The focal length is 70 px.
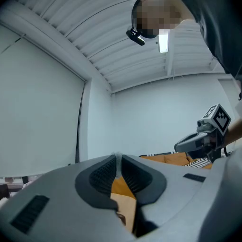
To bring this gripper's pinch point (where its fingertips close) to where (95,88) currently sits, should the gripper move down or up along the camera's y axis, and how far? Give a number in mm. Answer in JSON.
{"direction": "up", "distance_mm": 807}

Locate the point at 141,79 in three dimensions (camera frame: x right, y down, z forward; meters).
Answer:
(0.589, -1.186, 1.821)

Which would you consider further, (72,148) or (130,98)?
(130,98)

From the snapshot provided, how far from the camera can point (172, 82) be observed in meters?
1.614

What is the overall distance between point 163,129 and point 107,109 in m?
1.460

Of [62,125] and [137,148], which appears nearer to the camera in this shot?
[62,125]

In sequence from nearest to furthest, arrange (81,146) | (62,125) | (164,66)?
(62,125)
(81,146)
(164,66)

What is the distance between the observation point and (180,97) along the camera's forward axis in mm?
1466

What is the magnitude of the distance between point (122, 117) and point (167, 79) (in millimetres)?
1723

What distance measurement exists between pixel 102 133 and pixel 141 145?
0.946 metres

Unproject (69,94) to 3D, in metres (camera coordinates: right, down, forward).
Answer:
(-0.906, -0.470, 1.052)

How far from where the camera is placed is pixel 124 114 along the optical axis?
1892 mm

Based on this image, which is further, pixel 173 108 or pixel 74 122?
pixel 173 108

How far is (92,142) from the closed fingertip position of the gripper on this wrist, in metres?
1.176

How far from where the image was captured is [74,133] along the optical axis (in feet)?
3.478

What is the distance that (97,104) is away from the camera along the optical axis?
1485mm

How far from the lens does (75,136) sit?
1.085 m

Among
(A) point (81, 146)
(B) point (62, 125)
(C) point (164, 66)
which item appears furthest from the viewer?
(C) point (164, 66)

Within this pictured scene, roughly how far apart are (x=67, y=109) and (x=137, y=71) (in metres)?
1.866

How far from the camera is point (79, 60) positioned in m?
1.028

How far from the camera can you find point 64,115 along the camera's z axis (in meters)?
0.939

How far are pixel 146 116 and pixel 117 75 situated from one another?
52.43 inches

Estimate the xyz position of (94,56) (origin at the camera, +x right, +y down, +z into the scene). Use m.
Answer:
(-0.562, -1.427, 1.190)

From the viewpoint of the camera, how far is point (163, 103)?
160.4 cm

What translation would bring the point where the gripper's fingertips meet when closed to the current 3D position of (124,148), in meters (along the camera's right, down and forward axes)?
(0.098, 0.616, 1.577)

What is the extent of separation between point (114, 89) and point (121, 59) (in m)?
0.867

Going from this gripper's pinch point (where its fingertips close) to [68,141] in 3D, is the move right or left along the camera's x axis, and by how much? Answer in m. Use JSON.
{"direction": "left", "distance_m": 0.824}
